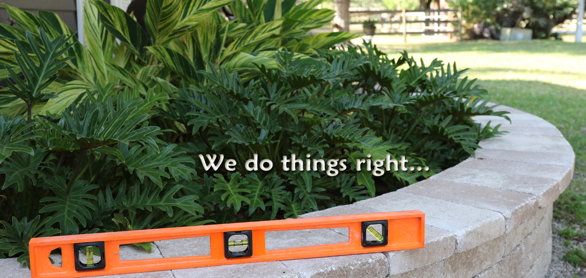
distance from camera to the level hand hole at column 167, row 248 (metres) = 1.114
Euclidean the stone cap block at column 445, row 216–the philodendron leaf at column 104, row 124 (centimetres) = 63.7
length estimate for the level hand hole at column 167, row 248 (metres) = 0.151
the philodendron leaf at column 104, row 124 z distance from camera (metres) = 1.137
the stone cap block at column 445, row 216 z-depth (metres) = 1.214
